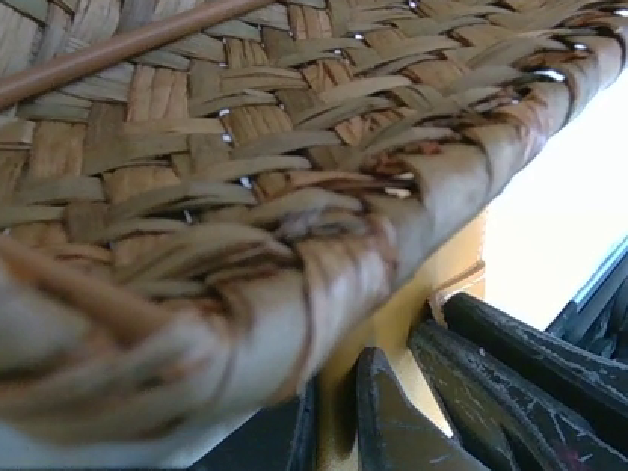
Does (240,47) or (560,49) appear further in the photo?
(240,47)

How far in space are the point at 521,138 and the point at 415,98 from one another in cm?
1.9

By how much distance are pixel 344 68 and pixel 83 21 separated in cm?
3.3

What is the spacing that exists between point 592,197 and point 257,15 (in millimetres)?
283

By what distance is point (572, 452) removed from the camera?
11.7 centimetres

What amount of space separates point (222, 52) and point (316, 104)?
0.078 feet

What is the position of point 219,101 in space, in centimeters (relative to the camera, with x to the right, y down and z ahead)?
(-1.1, -1.6, 8.2)

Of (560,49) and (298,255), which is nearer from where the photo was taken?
(298,255)

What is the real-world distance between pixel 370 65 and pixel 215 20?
1.01 inches

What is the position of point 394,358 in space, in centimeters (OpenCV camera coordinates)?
(1.9, 3.0, 15.4)

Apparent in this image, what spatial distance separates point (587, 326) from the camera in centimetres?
35.9

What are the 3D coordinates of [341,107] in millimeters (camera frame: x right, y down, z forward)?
(3, -14, 73)

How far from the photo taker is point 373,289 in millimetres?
38

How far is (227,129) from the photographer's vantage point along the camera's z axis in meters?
0.076

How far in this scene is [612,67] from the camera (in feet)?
0.219

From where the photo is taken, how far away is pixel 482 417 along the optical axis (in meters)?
0.141

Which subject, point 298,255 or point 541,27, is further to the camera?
point 541,27

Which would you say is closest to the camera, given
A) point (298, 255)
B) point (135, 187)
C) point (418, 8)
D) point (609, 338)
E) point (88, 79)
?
point (298, 255)

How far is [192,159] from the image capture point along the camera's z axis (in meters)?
0.067

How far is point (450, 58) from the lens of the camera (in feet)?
0.257

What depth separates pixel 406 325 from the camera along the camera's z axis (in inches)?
6.13

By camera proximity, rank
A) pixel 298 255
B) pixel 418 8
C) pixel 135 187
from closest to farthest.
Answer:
pixel 298 255 → pixel 135 187 → pixel 418 8

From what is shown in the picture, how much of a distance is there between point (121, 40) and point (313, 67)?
0.081 feet
